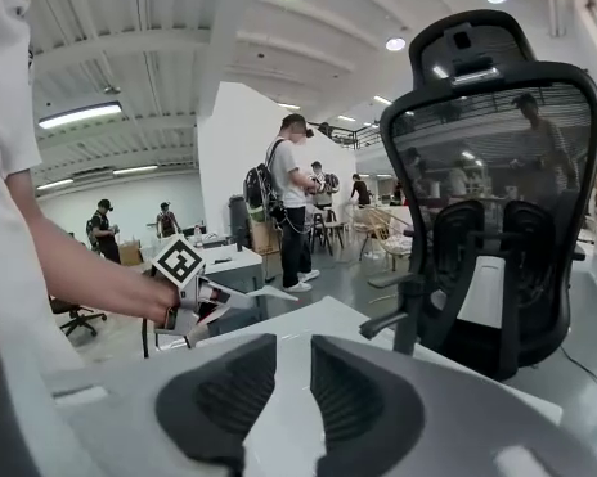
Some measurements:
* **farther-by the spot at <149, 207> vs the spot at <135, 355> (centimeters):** 306
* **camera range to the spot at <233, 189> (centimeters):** 321
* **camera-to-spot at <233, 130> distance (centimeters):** 309
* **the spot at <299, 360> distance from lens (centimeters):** 37
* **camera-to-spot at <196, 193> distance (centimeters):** 488
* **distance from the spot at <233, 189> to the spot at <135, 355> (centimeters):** 274
